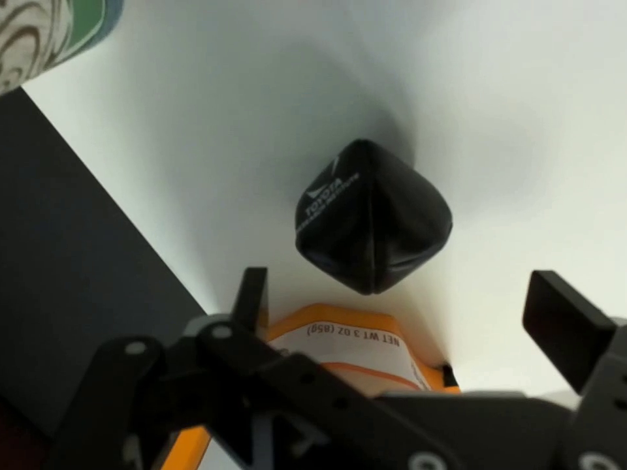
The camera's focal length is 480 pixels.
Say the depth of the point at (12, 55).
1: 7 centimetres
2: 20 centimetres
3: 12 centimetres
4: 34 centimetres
3: 12 centimetres
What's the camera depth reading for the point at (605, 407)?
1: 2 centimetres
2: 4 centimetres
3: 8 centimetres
3: 8 centimetres
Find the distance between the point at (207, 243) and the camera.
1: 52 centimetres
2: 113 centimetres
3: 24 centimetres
3: 24 centimetres
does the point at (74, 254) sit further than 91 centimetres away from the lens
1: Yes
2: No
2: No
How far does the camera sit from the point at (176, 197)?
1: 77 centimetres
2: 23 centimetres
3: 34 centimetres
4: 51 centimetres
2: 23 centimetres
